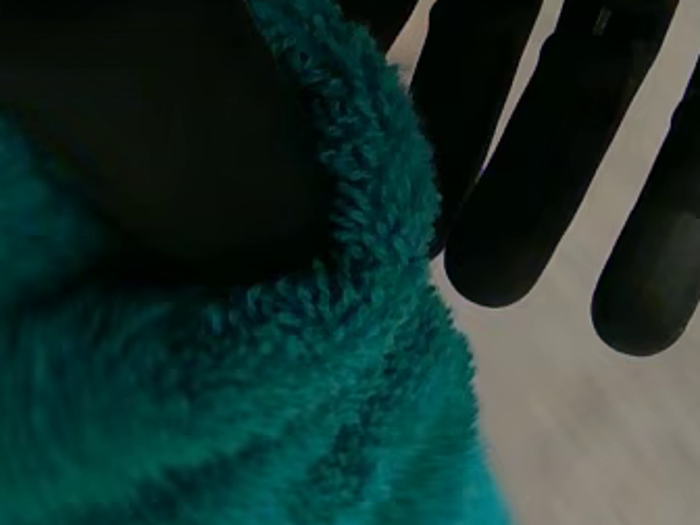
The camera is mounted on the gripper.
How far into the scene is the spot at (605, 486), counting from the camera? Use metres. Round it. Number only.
0.64
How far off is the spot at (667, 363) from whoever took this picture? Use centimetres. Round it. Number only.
64
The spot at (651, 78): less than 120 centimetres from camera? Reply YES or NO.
YES.
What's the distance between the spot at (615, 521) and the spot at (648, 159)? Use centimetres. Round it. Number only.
30
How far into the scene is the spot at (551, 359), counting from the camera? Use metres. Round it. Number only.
0.69
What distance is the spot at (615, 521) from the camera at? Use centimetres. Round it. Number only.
63
